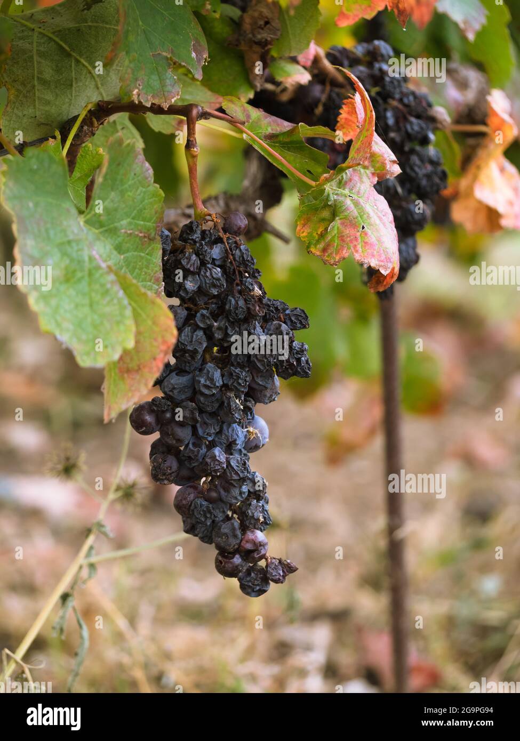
> What gripper opening do I need for the bunch of dark grapes at <222, 396> (cm)? Leave out the unit.
7
> Which of these two is further from the camera: the brown wooden stake at <394, 496>, the bunch of dark grapes at <222, 396>?
brown wooden stake
> What's the end-to-end length of the bunch of dark grapes at <222, 396> (cm)? Leave out the unit.
15
